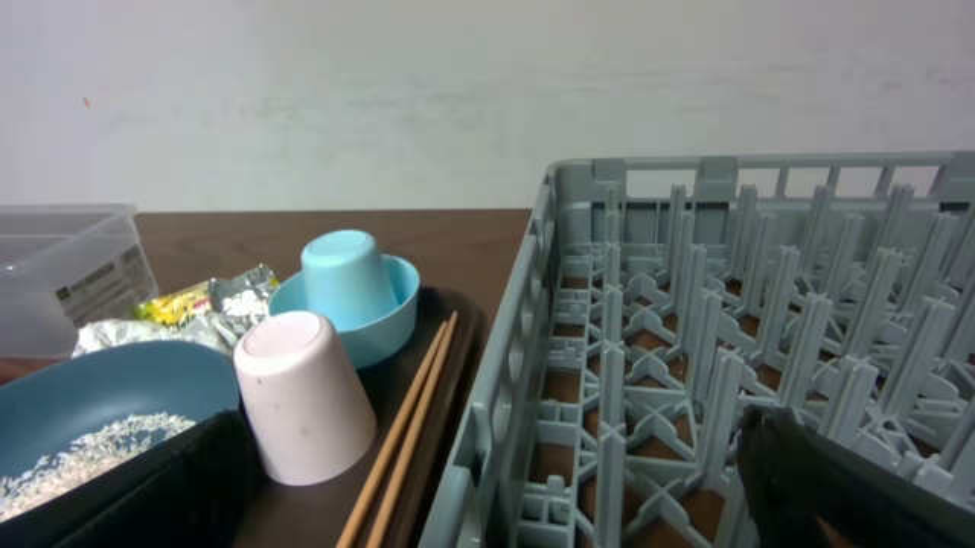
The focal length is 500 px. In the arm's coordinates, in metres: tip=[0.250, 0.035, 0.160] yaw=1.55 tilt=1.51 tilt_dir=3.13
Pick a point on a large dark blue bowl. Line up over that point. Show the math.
Large dark blue bowl: pixel (147, 378)
Where the gripper would land: below the picture
Offset right in the picture ≈ -0.251 m
Offset up in the picture ≈ 0.197 m
Picture right, in the arm's axes = (cos(yaw), sin(yaw)) = (cos(1.55), sin(1.55)) = (0.021, 1.000)
Picture up, in the arm's axes = (-sin(yaw), cos(yaw)) = (-1.000, 0.021)
Move = offset right × picture right + offset up × picture up = -0.251 × (0.021, 1.000) + 0.197 × (-1.000, 0.021) = (-0.202, -0.247) m
New position = tip + move = (0.250, 0.035) + (-0.202, -0.247) = (0.048, -0.212) m
Length of the move = √((-0.202)² + (-0.247)²) = 0.319 m
Lined up to begin with (within 0.02 m)? 0.319 ≥ 0.02, so no
